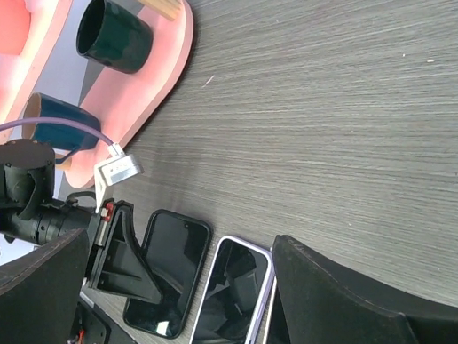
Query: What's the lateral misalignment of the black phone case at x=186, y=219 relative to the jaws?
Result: To be in line with the black phone case, the fingertips should slide 0.4 centimetres to the right.
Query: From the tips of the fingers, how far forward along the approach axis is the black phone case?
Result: Counting only the direction the gripper points, the black phone case is ahead of the jaw tips by 17.8 centimetres.
